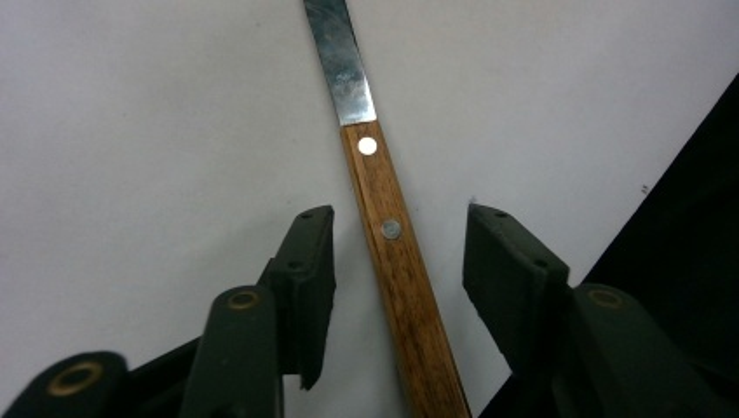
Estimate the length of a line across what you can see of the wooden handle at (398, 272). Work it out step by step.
Physical size ~ 1.4 cm
Edge pixels: (379, 279), (424, 265)
Size in pixels = sqrt((424 - 379)**2 + (279 - 265)**2) = 47 px
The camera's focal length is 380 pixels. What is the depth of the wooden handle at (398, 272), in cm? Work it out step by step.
Depth = focal length * physical size / size in pixels = 380 * 1.4 / 47 = 11.3 cm
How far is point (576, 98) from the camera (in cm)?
13.9
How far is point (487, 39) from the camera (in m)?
0.141
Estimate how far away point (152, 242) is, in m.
0.119
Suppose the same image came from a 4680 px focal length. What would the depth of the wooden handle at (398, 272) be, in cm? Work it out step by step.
Depth = focal length * physical size / size in pixels = 4680 * 1.4 / 47 = 139.4 cm
